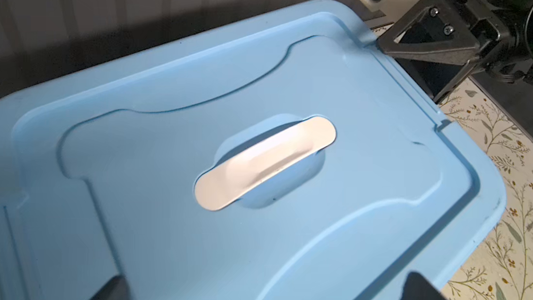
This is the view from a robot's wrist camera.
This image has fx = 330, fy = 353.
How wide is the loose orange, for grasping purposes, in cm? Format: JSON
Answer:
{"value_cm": null}
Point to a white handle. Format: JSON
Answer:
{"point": [264, 162]}
